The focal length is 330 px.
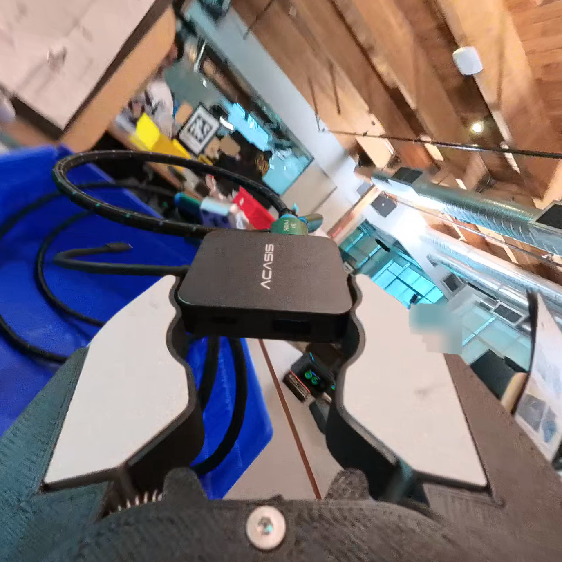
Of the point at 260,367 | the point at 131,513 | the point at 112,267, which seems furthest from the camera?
the point at 260,367

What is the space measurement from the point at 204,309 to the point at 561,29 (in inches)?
159.12

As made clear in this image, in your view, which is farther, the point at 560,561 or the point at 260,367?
the point at 260,367

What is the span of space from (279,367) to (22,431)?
570mm

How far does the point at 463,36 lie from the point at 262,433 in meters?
3.920

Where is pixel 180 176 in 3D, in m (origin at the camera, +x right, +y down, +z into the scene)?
(-0.491, -0.490, 1.584)

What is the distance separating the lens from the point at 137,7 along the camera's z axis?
369 millimetres

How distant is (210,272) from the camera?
0.121 m

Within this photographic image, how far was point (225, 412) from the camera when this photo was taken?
0.764ft

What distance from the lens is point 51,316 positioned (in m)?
0.278

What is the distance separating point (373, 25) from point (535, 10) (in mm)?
1622

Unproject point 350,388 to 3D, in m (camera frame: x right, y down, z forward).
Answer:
(0.016, 0.026, 0.077)

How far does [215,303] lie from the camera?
107 mm

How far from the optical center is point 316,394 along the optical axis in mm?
627

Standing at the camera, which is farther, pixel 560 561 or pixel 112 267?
pixel 112 267

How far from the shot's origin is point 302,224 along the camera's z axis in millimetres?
168

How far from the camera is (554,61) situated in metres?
3.087

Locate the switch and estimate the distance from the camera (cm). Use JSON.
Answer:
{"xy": [266, 279], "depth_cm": 12.0}
